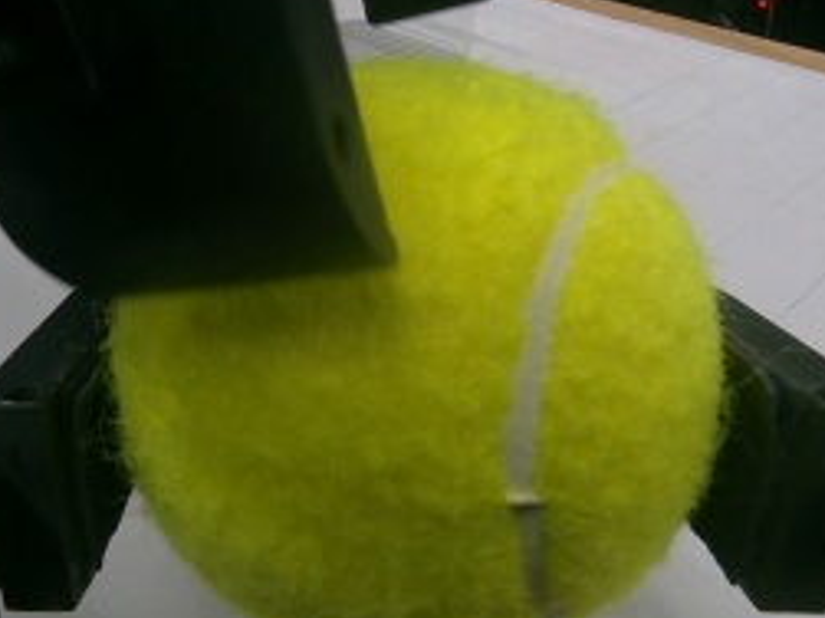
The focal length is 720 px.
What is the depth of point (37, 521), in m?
0.068
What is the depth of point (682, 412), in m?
0.051
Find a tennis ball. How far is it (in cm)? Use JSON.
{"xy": [419, 432], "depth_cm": 4.7}
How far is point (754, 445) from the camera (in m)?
0.070
